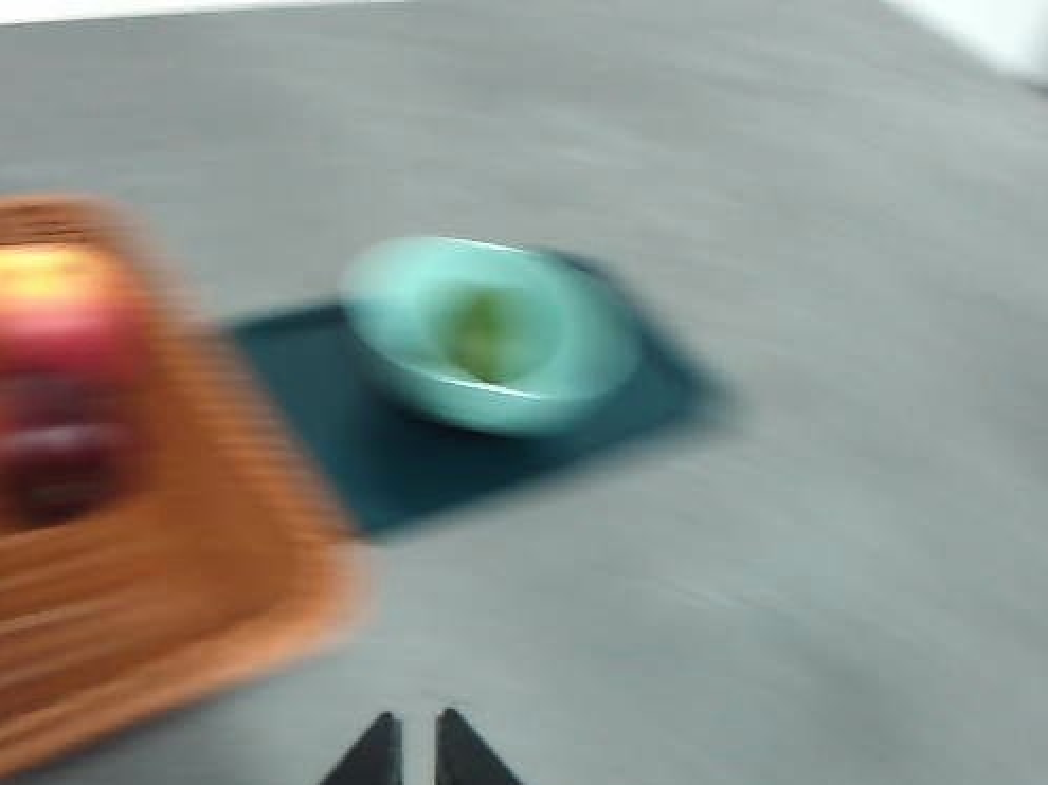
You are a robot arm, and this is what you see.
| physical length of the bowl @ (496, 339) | 17.1 cm |
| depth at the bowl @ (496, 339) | 49.5 cm |
